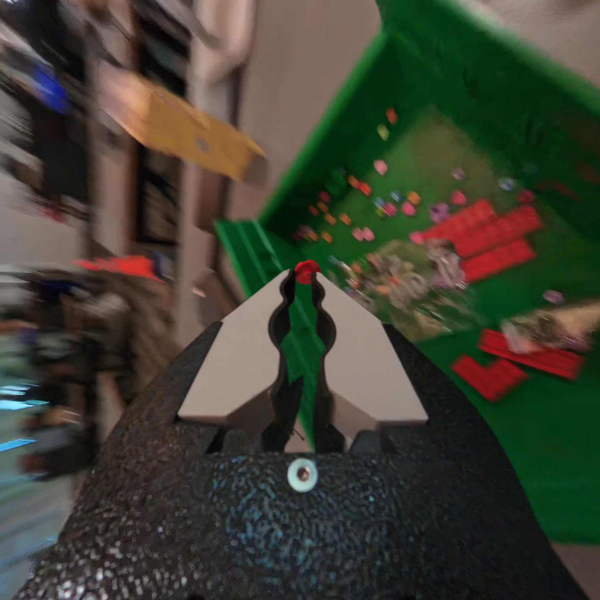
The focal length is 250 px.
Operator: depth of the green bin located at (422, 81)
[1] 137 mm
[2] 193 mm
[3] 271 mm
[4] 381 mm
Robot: [2] 193 mm
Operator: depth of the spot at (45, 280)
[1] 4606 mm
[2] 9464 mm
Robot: [1] 4606 mm
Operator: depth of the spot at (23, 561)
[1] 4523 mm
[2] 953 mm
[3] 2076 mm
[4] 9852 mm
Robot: [1] 4523 mm
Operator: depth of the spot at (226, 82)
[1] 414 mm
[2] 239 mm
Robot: [1] 414 mm
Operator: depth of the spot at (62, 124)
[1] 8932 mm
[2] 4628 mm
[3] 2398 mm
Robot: [3] 2398 mm
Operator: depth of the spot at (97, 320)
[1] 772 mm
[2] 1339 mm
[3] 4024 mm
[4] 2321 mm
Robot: [3] 4024 mm
